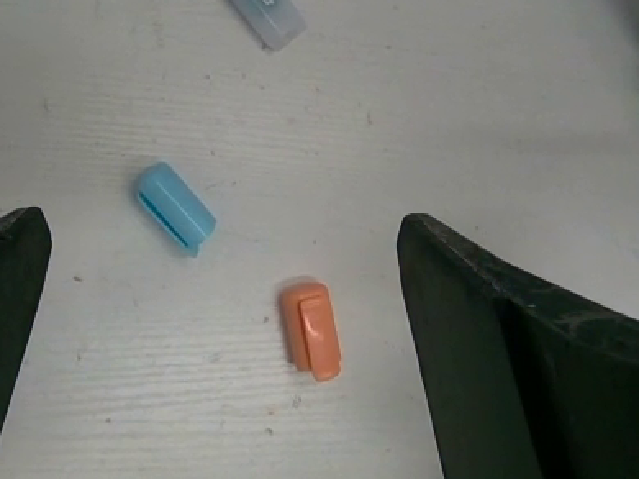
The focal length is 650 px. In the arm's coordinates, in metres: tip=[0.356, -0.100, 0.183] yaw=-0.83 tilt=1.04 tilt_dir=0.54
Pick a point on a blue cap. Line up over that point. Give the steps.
Blue cap: at (163, 192)
Where the gripper would land: (125, 228)
Offset right in the image ≈ 0.013 m
Offset up in the image ≈ 0.016 m
Image right, in the arm's axes = (cos(yaw), sin(yaw)) = (cos(-0.83), sin(-0.83)) = (0.675, -0.738)
Image up, in the arm's axes = (-sin(yaw), cos(yaw)) = (0.738, 0.675)
Move = offset right × image right + offset up × image up = 0.013 × (0.675, -0.738) + 0.016 × (0.738, 0.675) = (0.021, 0.001) m
Target = tip + move = (0.356, -0.100) + (0.021, 0.001) = (0.377, -0.099) m
Distance to move = √(0.021² + 0.001²) = 0.021 m
Lined up before the move (within 0.02 m)? 0.021 ≥ 0.02, so no
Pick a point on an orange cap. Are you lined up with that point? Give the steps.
Orange cap: at (305, 302)
Where the gripper would land: (125, 228)
Offset right in the image ≈ 0.087 m
Offset up in the image ≈ -0.036 m
Image right, in the arm's axes = (cos(yaw), sin(yaw)) = (cos(-0.83), sin(-0.83)) = (0.675, -0.738)
Image up, in the arm's axes = (-sin(yaw), cos(yaw)) = (0.738, 0.675)
Move = offset right × image right + offset up × image up = 0.087 × (0.675, -0.738) + (-0.036) × (0.738, 0.675) = (0.032, -0.089) m
Target = tip + move = (0.356, -0.100) + (0.032, -0.089) = (0.388, -0.189) m
Distance to move = √(0.032² + (-0.089)²) = 0.095 m
Lined up (within 0.02 m)? 0.095 ≥ 0.02, so no
